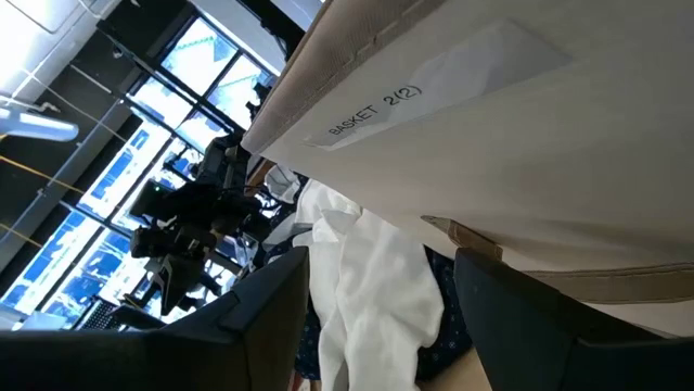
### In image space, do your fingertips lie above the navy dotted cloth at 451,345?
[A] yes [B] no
A

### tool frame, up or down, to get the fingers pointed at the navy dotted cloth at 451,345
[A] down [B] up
A

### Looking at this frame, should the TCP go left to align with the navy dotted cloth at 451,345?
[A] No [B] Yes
A

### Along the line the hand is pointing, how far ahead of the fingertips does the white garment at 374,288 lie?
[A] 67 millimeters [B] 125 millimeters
B

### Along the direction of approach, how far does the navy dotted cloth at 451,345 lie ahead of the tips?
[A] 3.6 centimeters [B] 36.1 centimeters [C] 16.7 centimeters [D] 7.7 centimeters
D

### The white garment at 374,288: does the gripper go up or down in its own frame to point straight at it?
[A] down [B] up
A

